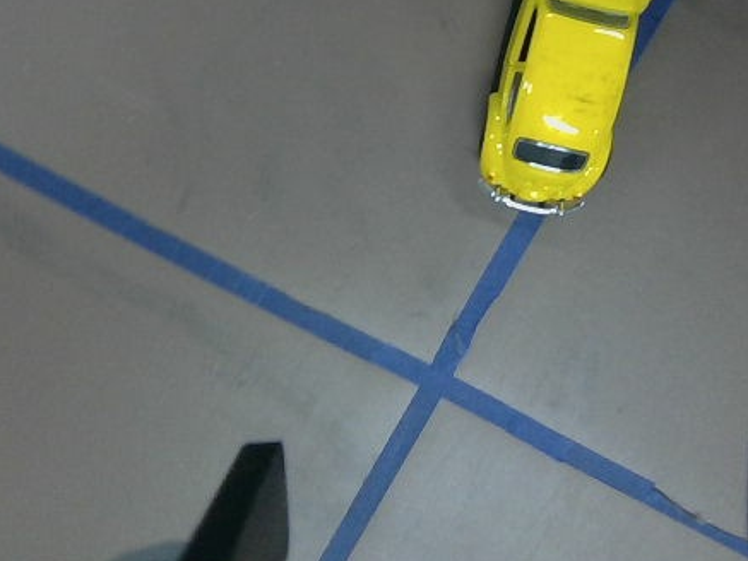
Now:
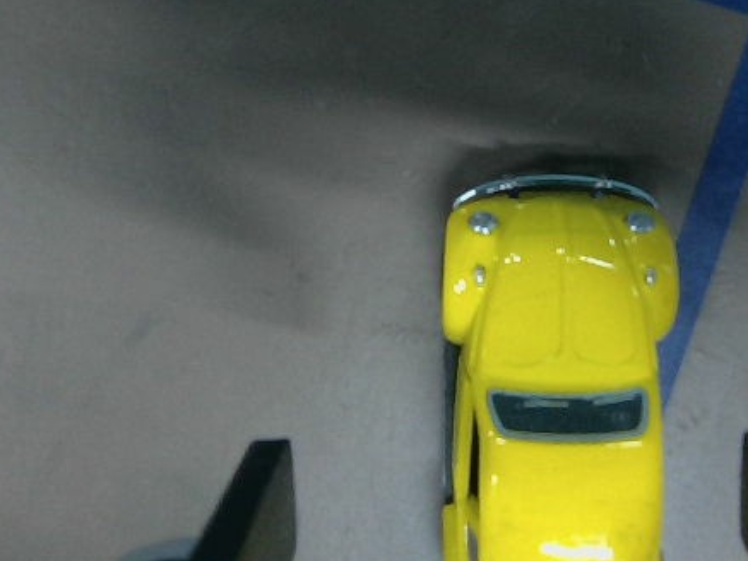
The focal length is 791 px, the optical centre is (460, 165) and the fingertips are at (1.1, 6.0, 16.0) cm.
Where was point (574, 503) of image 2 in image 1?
[583, 53]
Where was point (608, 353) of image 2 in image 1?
out of view
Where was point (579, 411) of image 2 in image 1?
[594, 14]
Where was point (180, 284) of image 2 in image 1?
out of view
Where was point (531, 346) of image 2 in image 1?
out of view
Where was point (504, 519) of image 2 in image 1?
[543, 54]
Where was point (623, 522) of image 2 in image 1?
[606, 70]
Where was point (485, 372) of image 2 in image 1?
out of view
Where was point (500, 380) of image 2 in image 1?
out of view
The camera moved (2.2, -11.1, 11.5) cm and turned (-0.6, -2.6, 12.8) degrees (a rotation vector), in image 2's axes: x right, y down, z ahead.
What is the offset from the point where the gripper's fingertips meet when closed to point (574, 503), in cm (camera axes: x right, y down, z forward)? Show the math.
Match in image 1: (583, 53)
Lens distortion: small
Corrected for the turn = (583, 53) rotated by (0.6, 2.6, -12.8) degrees = (591, 15)
Shift in y = 15 - 503 = -488 px
Pixels from centre = 15 - 165 = -150 px
Depth = (focal length × move down - pixels from centre × move ahead) / shift = (791 × (-11.1) - (-150) × 11.5) / (-488) = (-8780.1 - (-1725)) / (-488) = -7055.1 / (-488) = 14.5 cm
Right of the camera = (x - centre x) × depth / focal length = (574 - 460) × 14.5 / 791 = 2.1 cm
Down from the camera = (y - centre y) × depth / focal length = (503 - 165) × 14.5 / 791 = 6.2 cm
Offset = (right, down, depth) - fingertips = (2.1, 6.2, 14.5) - (1.1, 6.0, 16.0) = (1.0, 0.2, -1.5) cm
Is that point where the fingertips would close? yes
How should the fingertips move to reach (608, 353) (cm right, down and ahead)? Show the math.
Match in image 1: out of view, so can't triangulate
Depth by eye ≈ 15.3 cm
Right of the camera = (x - centre x) × depth / focal length = (608 - 460) × 15.3 / 791 = 2.9 cm
Down from the camera = (y - centre y) × depth / focal length = (353 - 165) × 15.3 / 791 = 3.6 cm
Offset = (right, down, depth) - fingertips = (2.9, 3.6, 15.3) - (1.1, 6.0, 16.0) = (1.8, -2.4, -0.7) cm
Is that point where the fingertips would close? no
